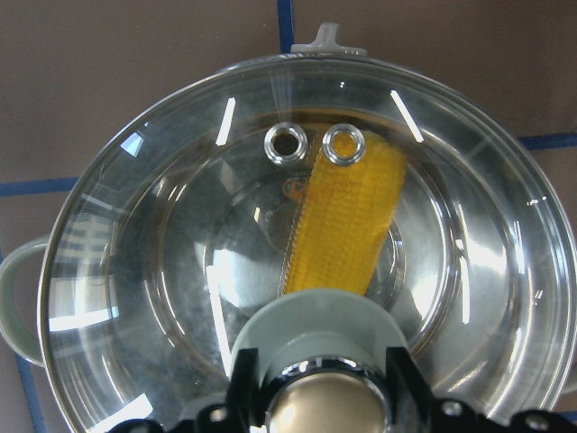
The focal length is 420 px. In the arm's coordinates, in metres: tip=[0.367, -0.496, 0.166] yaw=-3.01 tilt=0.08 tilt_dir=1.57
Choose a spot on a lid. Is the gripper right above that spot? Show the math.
Lid: at (173, 232)
Spot straight below the gripper: (322, 370)
Offset right in the image ≈ -0.080 m
Offset up in the image ≈ 0.037 m
Image right, in the arm's axes = (cos(yaw), sin(yaw)) = (cos(-3.01), sin(-3.01)) = (-0.991, -0.131)
Image up, in the arm's axes = (-sin(yaw), cos(yaw)) = (0.131, -0.991)
Move = offset right × image right + offset up × image up = -0.080 × (-0.991, -0.131) + 0.037 × (0.131, -0.991) = (0.084, -0.026) m
Target = tip + move = (0.367, -0.496) + (0.084, -0.026) = (0.451, -0.522) m
Distance to move = √(0.084² + (-0.026)²) = 0.088 m
Lined up (within 0.02 m)? 0.088 ≥ 0.02, so no
